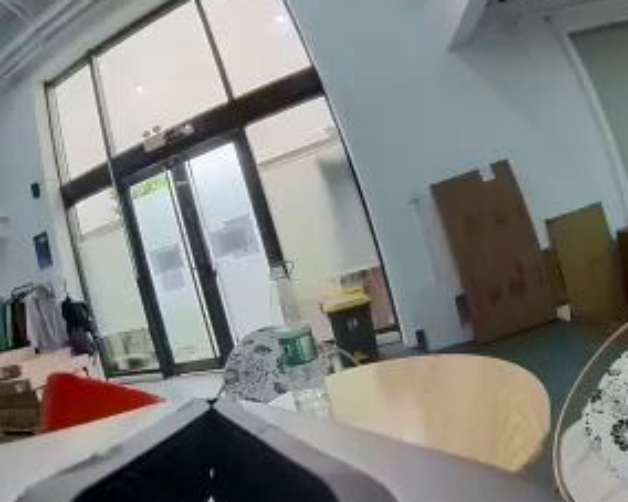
Query: what depth is the spot at pixel (379,365) at
Report lengths in centimetres. Leave out the unit.
Result: 88
Query: what depth is the wedge @ (85,401) at
Report lengths in centimetres. Leave out the unit.
Result: 14
Query: what depth is the spot at pixel (71,346) at
Report lengths in centimetres. Leave out the unit.
Result: 293
Query: what depth is the spot at pixel (124,36) at
Report lengths in centimetres. Leave out the unit.
Result: 332
Query: what depth is the spot at pixel (394,180) at
Report lengths in centimetres. Leave out the unit.
Result: 281
Query: what depth is the spot at pixel (385,348) at
Report lengths in centimetres. Leave out the unit.
Result: 300
Query: How far apart are the wedge @ (85,401) and the spot at pixel (394,180) in real space, point to point (centimetres)? Leave out the unit.
Result: 286
Query: Please report the distance between the lens and the spot at pixel (264,40). Report lengths in centimetres. Leave out the unit.
Result: 321
